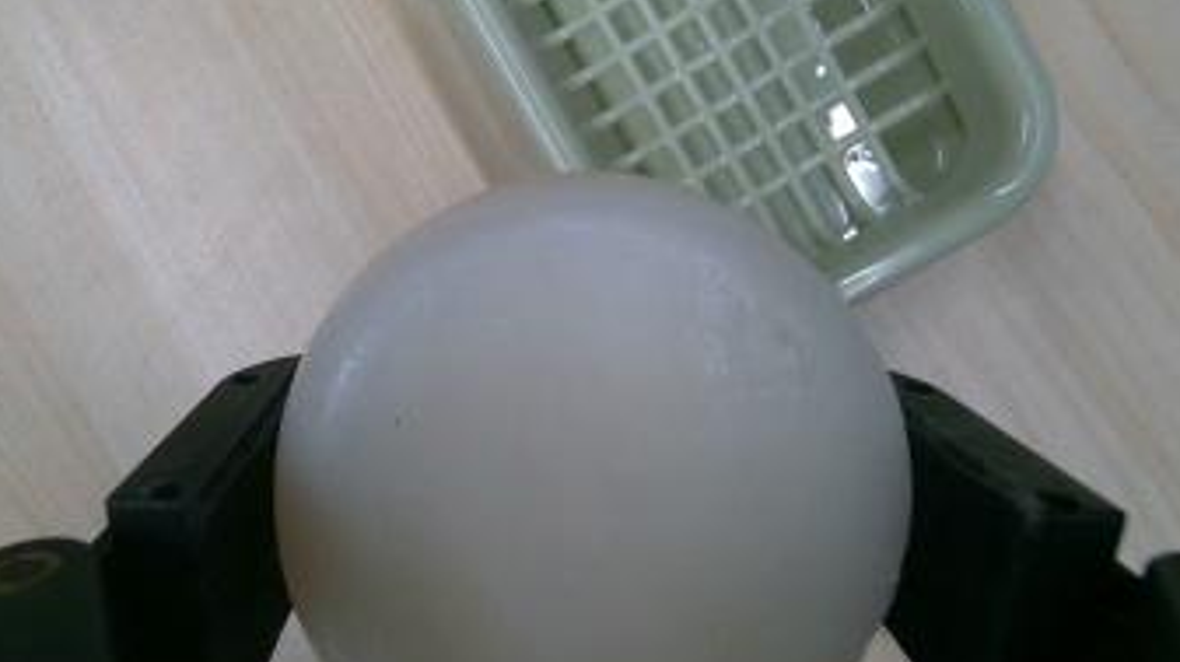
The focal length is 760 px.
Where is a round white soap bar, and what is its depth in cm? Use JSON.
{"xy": [593, 467], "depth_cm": 7.2}
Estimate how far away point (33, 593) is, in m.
0.06
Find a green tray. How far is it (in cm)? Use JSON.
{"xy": [789, 68], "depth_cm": 15.5}
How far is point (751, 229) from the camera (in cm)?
7.7
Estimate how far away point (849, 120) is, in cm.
15.5
